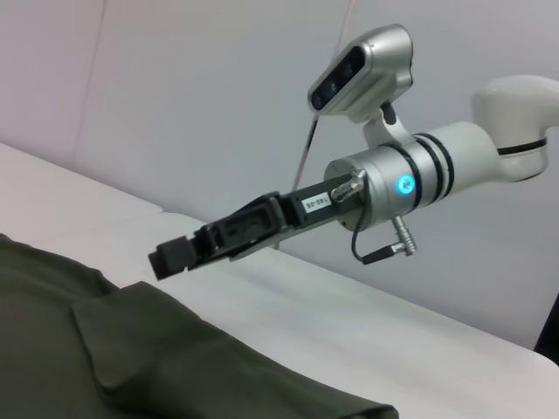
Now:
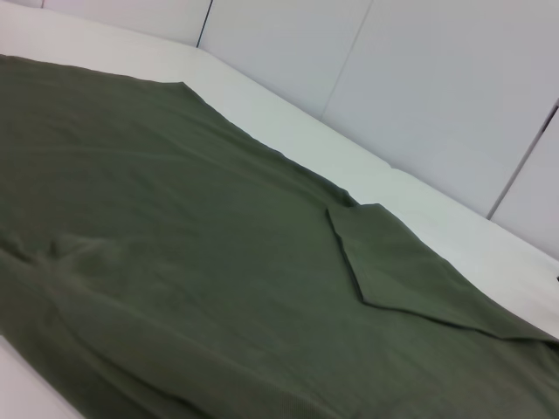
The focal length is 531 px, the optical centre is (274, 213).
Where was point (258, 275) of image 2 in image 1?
out of view
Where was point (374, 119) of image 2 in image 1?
[134, 159]
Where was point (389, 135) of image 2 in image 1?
[155, 175]
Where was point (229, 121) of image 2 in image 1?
out of view
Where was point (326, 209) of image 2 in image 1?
[71, 308]
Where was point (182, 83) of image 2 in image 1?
out of view
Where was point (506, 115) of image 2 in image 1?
[268, 138]
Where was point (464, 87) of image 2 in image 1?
[221, 114]
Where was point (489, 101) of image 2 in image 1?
[249, 126]
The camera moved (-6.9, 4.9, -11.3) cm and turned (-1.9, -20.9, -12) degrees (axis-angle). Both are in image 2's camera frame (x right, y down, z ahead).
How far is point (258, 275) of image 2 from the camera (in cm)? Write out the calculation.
Same point in image 1: out of view, so can't triangulate
Estimated depth ≈ 41.4 cm
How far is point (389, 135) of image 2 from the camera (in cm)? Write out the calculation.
Same point in image 1: (155, 175)
Lens distortion: small
With the camera's turn undone = (155, 175) rotated by (1.9, 20.9, 12) degrees = (362, 154)
Parallax in x = 362 - 389 = -27 px
Pixels from centre = 362 - 274 = 88 px
Depth = (focal length · move right - pixels from centre · move ahead) / parallax = (531 · (-6.9) - 88 · (-11.3)) / (-27) = (-3663.9 - (-994.4)) / (-27) = -2669.5 / (-27) = 98.9 cm
